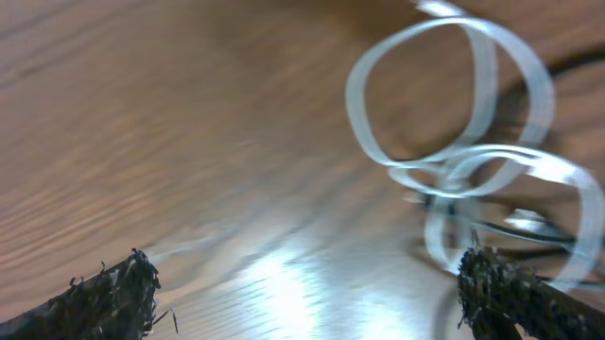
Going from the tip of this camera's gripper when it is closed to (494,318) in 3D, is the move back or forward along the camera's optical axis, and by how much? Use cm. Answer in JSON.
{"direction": "back", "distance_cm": 2.3}

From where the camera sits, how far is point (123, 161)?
215 millimetres

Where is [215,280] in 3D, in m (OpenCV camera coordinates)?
(-0.063, 0.083, 0.227)

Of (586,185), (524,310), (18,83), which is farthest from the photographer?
(18,83)

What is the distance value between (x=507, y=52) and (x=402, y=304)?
17.4 centimetres

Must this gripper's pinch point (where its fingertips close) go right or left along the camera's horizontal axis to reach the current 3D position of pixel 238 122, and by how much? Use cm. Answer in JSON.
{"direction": "left", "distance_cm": 4.0}

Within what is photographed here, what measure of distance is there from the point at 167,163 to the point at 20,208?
5.03 inches

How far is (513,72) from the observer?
0.177 meters

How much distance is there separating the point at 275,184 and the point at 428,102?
11.0 cm

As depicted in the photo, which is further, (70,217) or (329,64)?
(70,217)

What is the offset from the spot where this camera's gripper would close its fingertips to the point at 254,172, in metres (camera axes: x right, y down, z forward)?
(-0.030, -0.032, 0.112)

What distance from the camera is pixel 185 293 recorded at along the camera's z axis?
23.2cm

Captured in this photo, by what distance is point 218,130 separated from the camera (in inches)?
8.02

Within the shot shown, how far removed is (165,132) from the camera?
0.208m

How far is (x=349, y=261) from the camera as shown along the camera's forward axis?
0.212 meters

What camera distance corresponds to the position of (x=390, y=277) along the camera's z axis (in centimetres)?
21.2

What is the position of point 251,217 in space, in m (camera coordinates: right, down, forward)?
(-0.033, 0.034, 0.214)

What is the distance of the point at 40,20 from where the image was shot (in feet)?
0.661

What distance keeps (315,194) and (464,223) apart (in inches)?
3.88

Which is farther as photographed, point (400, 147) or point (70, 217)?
point (70, 217)

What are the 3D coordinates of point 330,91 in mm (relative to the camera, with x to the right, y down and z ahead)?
(19, -48, 191)

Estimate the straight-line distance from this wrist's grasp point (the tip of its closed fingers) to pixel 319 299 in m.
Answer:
0.140

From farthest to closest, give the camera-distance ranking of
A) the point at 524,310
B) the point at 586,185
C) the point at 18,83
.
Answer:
the point at 18,83, the point at 586,185, the point at 524,310

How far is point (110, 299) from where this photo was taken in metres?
0.076

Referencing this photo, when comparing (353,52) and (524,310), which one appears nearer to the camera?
(524,310)

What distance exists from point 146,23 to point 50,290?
223mm

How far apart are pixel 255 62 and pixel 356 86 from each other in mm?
65
